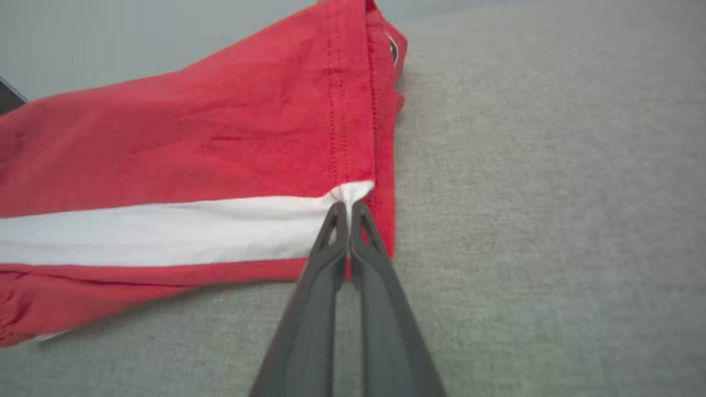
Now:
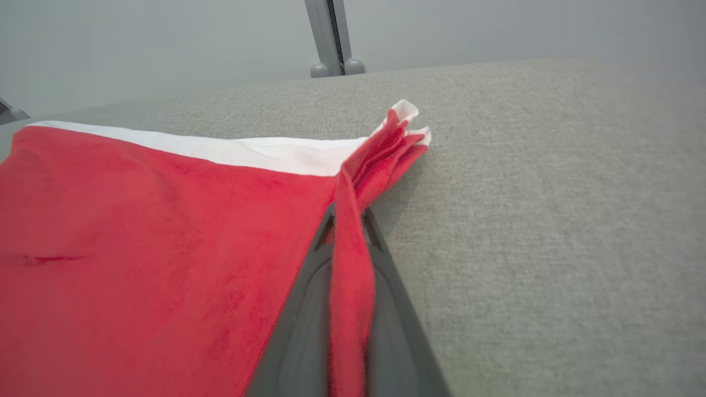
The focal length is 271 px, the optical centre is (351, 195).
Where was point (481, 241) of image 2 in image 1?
[479, 83]
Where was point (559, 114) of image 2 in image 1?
[533, 19]
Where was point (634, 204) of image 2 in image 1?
[592, 52]
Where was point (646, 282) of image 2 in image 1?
[603, 85]
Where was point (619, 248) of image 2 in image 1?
[581, 72]
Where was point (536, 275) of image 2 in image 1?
[521, 92]
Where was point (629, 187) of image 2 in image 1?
[588, 45]
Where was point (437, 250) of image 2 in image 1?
[447, 91]
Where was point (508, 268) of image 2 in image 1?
[500, 91]
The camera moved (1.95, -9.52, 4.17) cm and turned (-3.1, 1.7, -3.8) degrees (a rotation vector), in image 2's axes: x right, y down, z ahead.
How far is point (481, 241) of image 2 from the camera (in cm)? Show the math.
In image 1: (479, 83)
Lens distortion: small
With the camera's turn undone = (479, 83) rotated by (3.1, -1.7, 3.8) degrees = (480, 76)
Shift in y = 76 - 241 = -165 px
Pixels from centre = 76 - 195 = -119 px
Depth = (focal length * move down - pixels from centre * move ahead) / shift = (271 * (-9.52) - (-119) * 4.17) / (-165) = (-2579.92 - (-496.23)) / (-165) = -2083.69 / (-165) = 12.6 cm
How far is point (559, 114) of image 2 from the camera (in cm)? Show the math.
In image 1: (533, 19)
Lens distortion: small
With the camera's turn undone = (533, 19) rotated by (3.1, -1.7, 3.8) degrees = (540, 14)
Shift in y = 14 - 114 = -100 px
Pixels from centre = 14 - 195 = -181 px
Depth = (focal length * move down - pixels from centre * move ahead) / shift = (271 * (-9.52) - (-181) * 4.17) / (-100) = (-2579.92 - (-754.77)) / (-100) = -1825.15 / (-100) = 18.3 cm
